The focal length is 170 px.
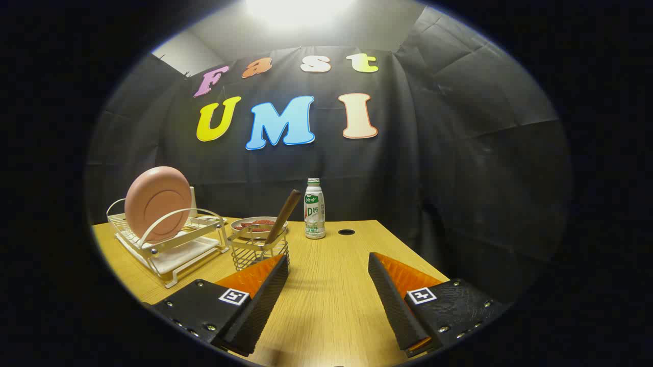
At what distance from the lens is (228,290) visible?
0.214 ft

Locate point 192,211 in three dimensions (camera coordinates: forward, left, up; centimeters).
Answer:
(56.8, 64.5, -11.2)

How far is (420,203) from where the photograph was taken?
2.332 ft

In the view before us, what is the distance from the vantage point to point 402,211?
2.357 feet

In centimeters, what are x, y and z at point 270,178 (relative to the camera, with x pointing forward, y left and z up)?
(72.5, 28.2, 6.0)

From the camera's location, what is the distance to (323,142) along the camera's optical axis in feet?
2.381

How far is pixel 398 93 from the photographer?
0.714 metres

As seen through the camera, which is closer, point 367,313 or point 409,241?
point 367,313

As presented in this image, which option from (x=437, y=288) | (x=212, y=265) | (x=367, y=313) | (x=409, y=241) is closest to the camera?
(x=437, y=288)

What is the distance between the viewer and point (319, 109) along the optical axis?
2.402ft

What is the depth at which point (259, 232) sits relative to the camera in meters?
0.438

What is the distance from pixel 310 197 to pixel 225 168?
1.842 feet

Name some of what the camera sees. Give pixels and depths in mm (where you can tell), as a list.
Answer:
- small wire basket (256, 252)
- wooden table (326, 295): 213 mm
- pink plate (157, 202)
- white wire dish rack (168, 243)
- green label (315, 209): 478 mm

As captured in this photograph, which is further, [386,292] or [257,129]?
[257,129]

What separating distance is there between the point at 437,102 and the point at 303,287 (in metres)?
0.924

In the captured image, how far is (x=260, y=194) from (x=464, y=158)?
2.916ft

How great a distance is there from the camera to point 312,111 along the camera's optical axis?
0.731 m

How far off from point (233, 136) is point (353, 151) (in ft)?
2.052
